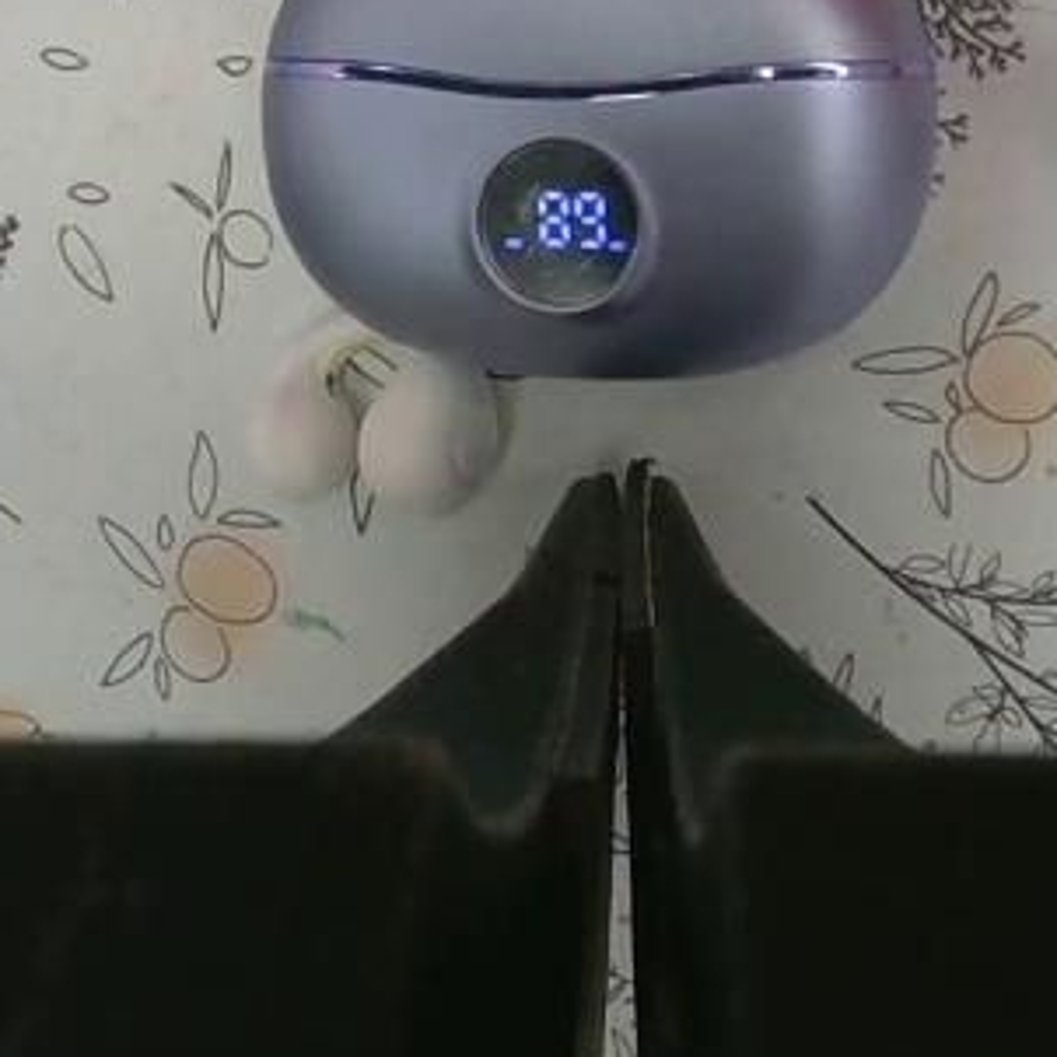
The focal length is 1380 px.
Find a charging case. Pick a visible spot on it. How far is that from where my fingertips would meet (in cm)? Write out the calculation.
Where the fingertips would meet: pixel (625, 511), depth ≈ 14.9 cm
Charging case: pixel (603, 117), depth ≈ 11.8 cm
Forward = object depth − fingertip depth = 11.8 − 14.9 = -3.1 cm
Right of the fingertips ≈ -0.2 cm
Down from the fingertips ≈ -3.8 cm
Straight-line distance = √(forward² + right² + down²) = √((-3.1)² + (-0.2)² + (-3.8)²) = 4.9 cm
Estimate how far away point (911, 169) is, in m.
0.12
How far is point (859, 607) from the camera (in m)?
0.15
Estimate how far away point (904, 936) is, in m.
0.03
